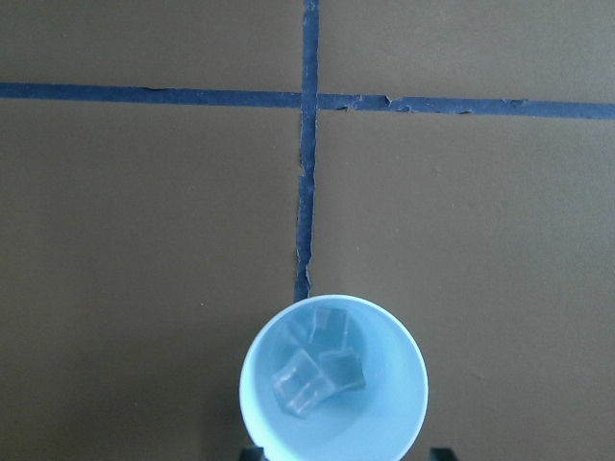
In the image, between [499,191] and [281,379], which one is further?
[499,191]

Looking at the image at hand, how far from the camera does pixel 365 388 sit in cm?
24.8

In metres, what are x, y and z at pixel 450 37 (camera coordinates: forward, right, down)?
(0.278, 0.089, -0.120)

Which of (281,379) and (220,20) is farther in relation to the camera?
(220,20)

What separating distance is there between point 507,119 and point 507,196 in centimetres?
4.8

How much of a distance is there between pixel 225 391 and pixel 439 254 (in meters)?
0.152

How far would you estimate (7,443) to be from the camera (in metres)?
0.259

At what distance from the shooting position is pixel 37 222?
10.55 inches

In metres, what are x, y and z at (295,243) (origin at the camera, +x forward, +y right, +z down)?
(0.269, -0.008, 0.009)

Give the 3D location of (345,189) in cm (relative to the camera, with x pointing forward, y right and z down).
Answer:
(27.2, 2.2, -2.4)

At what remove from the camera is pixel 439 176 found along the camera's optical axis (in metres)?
0.273

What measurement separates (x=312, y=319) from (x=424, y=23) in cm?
19.6

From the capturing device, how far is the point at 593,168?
0.274 metres

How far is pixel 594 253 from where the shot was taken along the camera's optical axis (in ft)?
0.889

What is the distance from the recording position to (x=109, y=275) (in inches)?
10.50

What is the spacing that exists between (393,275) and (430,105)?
10.8 centimetres

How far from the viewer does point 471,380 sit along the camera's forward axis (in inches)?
10.45

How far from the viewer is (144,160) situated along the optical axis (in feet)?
0.890

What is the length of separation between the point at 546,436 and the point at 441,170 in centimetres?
17.1
